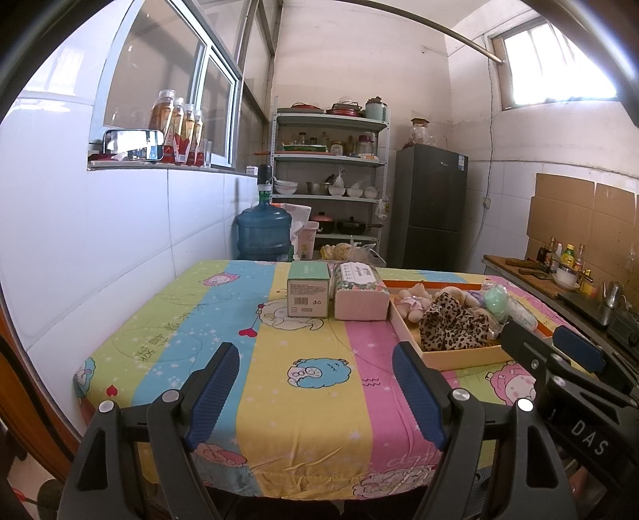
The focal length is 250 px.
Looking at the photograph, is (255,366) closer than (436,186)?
Yes

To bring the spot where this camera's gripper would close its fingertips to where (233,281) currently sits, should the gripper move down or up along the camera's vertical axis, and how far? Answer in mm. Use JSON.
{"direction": "up", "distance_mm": 31}

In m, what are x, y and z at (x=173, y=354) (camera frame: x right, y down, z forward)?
(-0.187, 0.097, 0.271)

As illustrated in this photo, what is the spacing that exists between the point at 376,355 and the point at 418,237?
6.140 feet

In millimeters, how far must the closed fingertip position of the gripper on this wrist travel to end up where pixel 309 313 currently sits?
249

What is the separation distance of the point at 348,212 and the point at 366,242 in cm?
34.4

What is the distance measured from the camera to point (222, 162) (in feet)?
3.497

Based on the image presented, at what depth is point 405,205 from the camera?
6.389 ft

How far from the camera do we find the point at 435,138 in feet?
6.851

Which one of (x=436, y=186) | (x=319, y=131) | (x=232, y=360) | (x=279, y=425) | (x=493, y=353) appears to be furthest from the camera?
(x=319, y=131)

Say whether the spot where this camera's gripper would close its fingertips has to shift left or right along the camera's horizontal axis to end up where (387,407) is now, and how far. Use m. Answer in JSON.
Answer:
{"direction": "right", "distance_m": 0.073}

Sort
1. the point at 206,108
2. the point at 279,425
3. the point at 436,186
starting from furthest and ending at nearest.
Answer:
the point at 436,186 → the point at 206,108 → the point at 279,425

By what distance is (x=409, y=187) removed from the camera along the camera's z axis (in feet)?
6.088

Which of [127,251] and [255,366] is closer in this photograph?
[255,366]

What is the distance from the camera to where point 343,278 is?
39.7cm

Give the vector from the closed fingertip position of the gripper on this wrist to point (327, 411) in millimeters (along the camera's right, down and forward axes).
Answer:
(11, 94, 87)

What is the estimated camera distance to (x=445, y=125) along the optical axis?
202.6 cm

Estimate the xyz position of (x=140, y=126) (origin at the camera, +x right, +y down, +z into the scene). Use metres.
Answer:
(-0.404, -0.350, 0.368)

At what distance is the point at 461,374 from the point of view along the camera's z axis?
256 mm

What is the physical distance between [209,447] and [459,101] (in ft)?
10.080

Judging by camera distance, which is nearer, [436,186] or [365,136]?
[436,186]

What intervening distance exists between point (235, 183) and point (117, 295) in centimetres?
85.5

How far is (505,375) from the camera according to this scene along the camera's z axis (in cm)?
24.2

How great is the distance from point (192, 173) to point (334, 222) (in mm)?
1751

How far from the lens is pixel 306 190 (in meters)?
2.093

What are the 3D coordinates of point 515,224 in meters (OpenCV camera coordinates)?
(1.523, -0.423, 1.394)

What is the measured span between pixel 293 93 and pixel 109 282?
244.1cm
